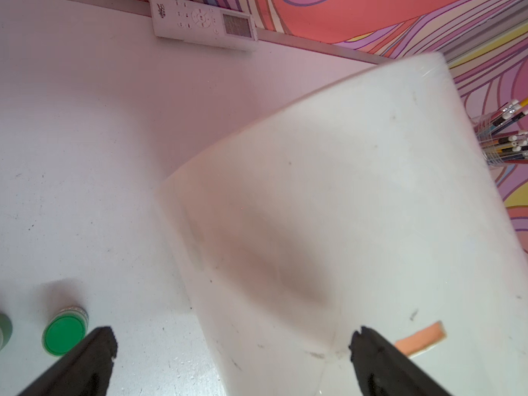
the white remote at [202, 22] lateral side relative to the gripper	Left.
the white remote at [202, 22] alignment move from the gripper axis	0.04 metres to the left, 0.13 metres up.
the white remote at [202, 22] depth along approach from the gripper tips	0.35 metres.
